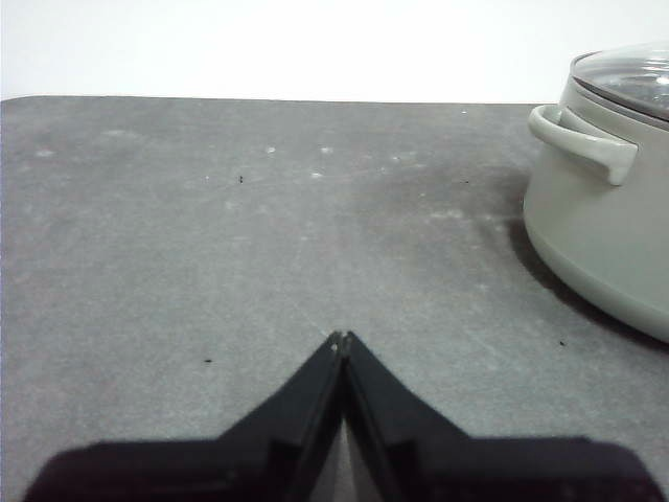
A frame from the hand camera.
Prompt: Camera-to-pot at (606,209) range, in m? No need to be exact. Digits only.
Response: 0.29

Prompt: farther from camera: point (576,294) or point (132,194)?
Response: point (132,194)

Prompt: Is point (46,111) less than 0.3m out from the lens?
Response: No

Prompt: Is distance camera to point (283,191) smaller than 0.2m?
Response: No

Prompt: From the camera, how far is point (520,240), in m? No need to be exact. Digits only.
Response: 0.41

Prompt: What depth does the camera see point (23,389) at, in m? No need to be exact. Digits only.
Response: 0.25

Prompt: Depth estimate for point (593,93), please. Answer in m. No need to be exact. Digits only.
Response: 0.30

